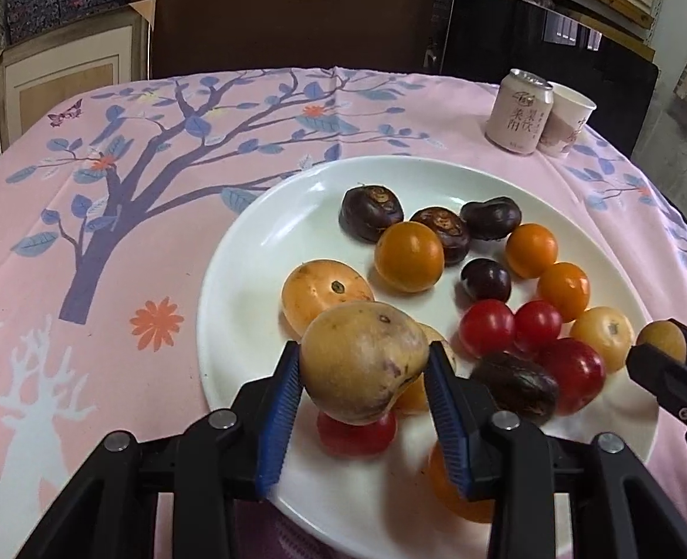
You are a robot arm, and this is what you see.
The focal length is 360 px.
From where the picture was taken, the spot at x=374, y=310 is about 0.108 m away.
Comparing the spot at x=606, y=16 and the spot at x=184, y=96, the more distant object is the spot at x=606, y=16.
Looking through the camera, the spot at x=373, y=498 is about 0.126 m away.
